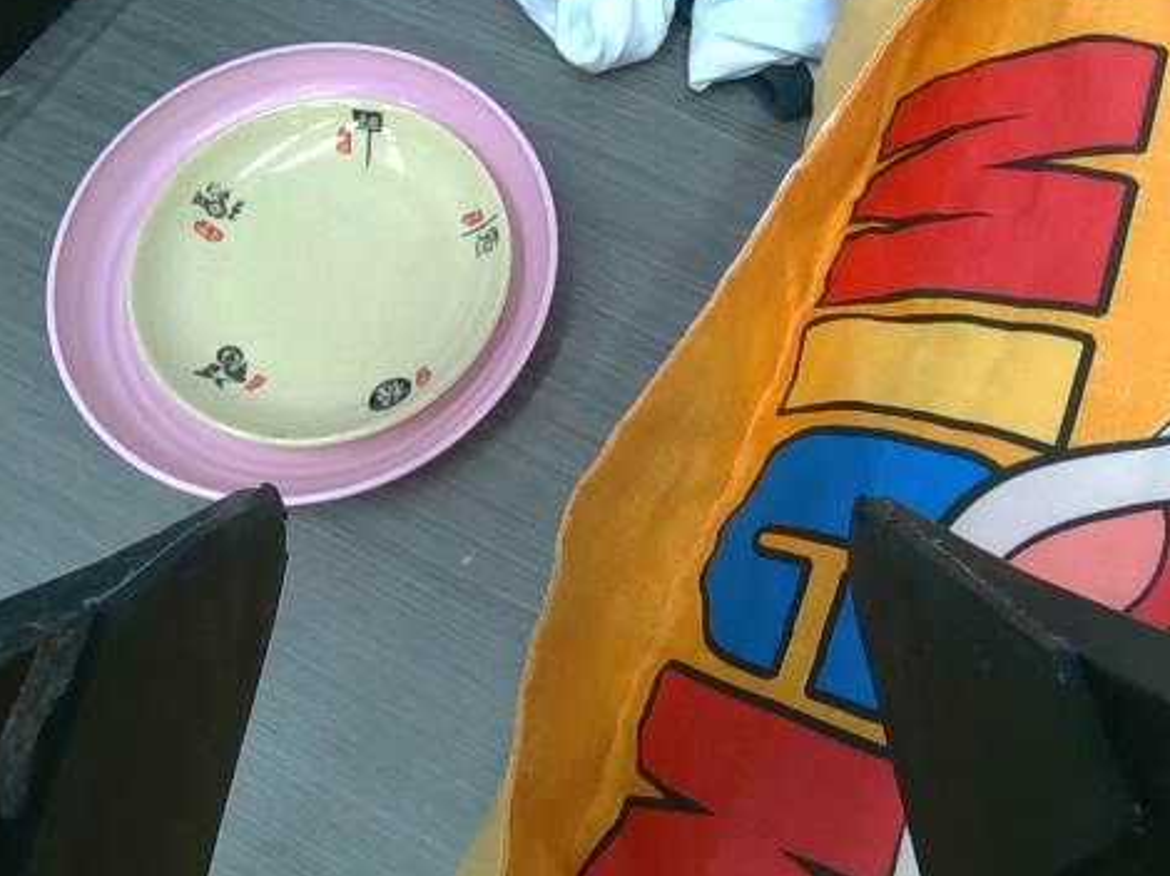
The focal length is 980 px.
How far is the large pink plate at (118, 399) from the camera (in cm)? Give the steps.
Physical span ≈ 19.7 cm
Edge pixels: (48, 274), (553, 274)
Span in the image = 553 - 48 = 505 px
Depth = focal length * physical span / span in the image = 980 * 19.7 / 505 = 38.2 cm
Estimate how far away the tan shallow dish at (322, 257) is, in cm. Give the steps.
Physical span ≈ 15.0 cm
Edge pixels: (130, 272), (509, 272)
Span in the image = 509 - 130 = 379 px
Depth = focal length * physical span / span in the image = 980 * 15.0 / 379 = 38.8 cm
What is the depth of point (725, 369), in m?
0.237
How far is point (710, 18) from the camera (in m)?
0.408
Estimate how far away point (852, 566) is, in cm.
14.7
